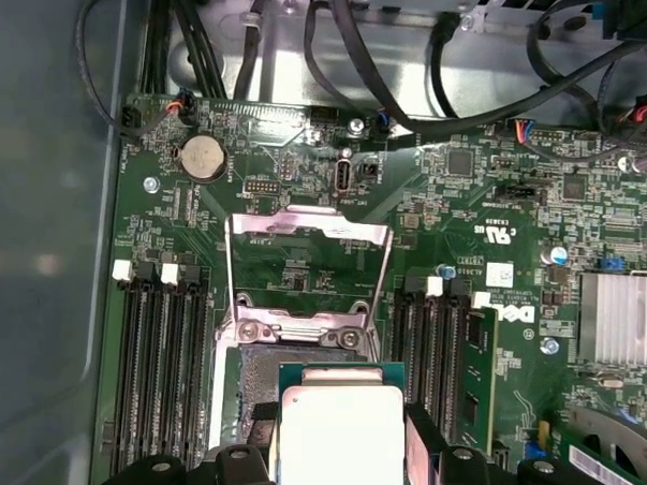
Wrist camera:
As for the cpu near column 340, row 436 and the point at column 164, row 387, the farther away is the point at column 164, row 387.
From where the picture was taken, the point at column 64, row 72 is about 15.3cm away.
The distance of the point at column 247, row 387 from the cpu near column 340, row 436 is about 6.4cm.
